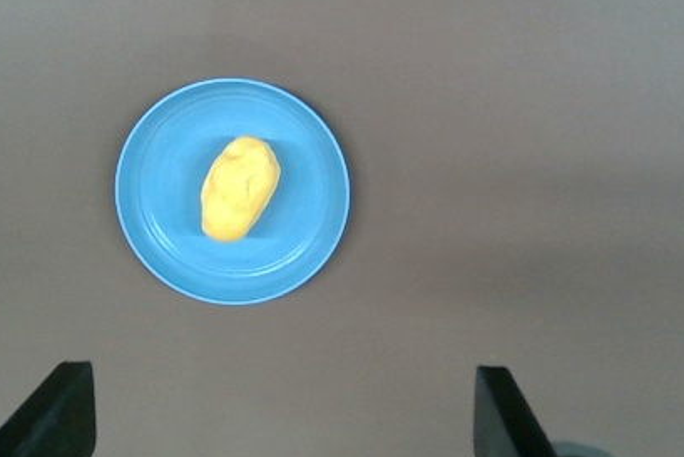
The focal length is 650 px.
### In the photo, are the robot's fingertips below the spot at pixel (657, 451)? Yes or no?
No.

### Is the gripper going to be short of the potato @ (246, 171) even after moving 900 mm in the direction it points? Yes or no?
No.

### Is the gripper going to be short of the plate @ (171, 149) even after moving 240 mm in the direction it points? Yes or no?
Yes.

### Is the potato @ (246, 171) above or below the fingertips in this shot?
Above.

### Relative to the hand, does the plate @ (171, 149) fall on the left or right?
left

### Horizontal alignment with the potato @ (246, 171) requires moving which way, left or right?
left

